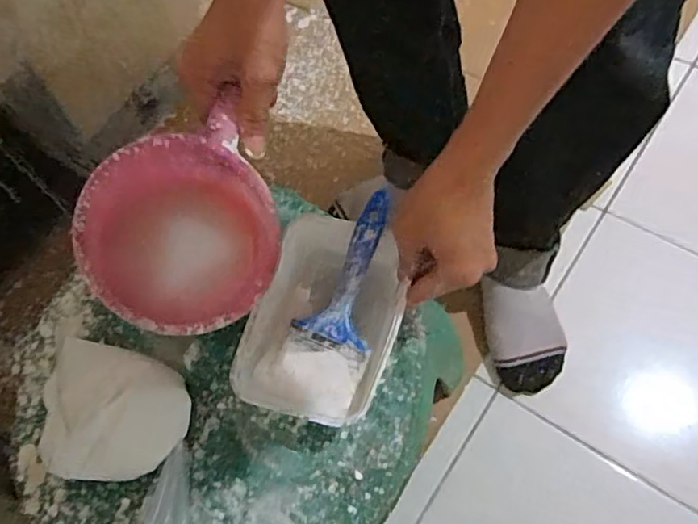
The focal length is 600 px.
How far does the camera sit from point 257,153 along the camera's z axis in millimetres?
437

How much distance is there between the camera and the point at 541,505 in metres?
0.74

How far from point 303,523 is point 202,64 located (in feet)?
1.18

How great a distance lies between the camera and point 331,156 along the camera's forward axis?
0.93 m

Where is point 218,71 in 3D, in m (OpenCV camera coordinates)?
(-0.095, -0.137, 0.419)

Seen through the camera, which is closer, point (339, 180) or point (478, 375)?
point (478, 375)

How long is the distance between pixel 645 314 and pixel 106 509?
72.4 centimetres

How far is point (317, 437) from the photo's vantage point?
508 mm

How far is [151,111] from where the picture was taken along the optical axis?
0.97 metres

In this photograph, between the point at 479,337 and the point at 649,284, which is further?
the point at 649,284

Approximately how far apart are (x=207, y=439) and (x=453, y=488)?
352 millimetres

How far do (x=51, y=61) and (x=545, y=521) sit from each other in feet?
2.77

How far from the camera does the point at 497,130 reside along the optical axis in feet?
1.27

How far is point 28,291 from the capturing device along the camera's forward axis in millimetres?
874

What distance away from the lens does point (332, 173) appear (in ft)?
3.00

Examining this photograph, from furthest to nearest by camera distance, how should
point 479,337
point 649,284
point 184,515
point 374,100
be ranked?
point 649,284, point 479,337, point 374,100, point 184,515

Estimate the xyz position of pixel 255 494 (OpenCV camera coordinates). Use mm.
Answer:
(-79, 191, 492)

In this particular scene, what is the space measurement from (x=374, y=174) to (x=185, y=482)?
54.6cm

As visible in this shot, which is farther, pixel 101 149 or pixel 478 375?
pixel 101 149

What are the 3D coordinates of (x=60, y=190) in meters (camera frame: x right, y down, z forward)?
(-0.436, -0.108, 0.861)

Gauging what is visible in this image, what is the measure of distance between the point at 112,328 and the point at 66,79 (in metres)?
0.42

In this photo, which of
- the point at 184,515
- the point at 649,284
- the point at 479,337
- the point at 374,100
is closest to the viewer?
the point at 184,515

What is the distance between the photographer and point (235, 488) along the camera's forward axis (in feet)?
1.62
